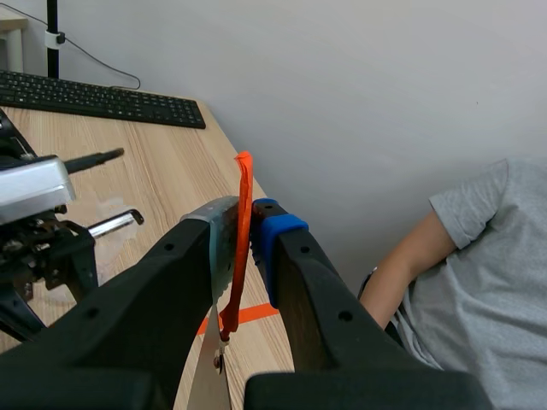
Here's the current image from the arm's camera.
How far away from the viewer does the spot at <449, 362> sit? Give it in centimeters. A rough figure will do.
approximately 64 centimeters

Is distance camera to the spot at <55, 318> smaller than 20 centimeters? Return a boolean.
false

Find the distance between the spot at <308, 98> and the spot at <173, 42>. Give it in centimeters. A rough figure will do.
approximately 38 centimeters

